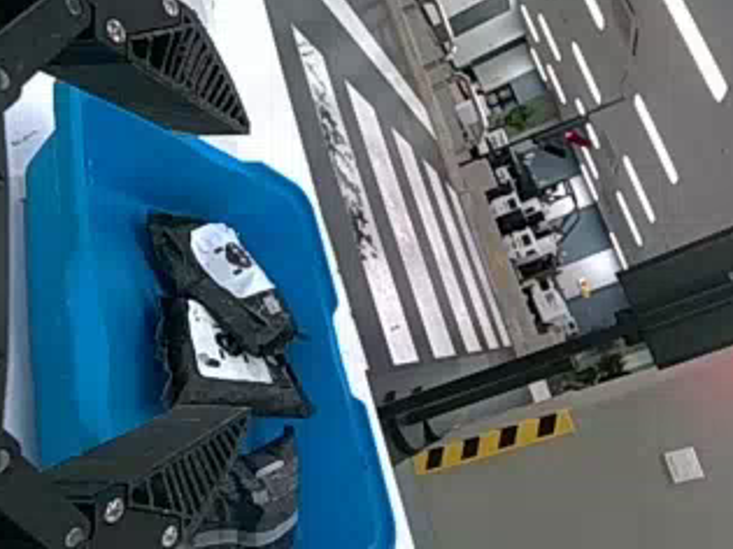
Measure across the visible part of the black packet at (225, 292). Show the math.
Actual size ≈ 12.4 cm
Edges: (169, 215), (269, 352)
Apparent size = √((269 - 169)² + (352 - 215)²) = 170 px
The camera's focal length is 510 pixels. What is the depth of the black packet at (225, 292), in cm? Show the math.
Distance = focal length · actual size / apparent size = 510 · 12.4 / 170 = 37.2 cm
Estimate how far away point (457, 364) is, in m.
3.884
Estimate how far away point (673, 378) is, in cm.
216.1
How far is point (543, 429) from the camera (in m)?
2.300
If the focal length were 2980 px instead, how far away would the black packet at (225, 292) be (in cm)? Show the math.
Distance = focal length · actual size / apparent size = 2980 · 12.4 / 170 = 217.4 cm
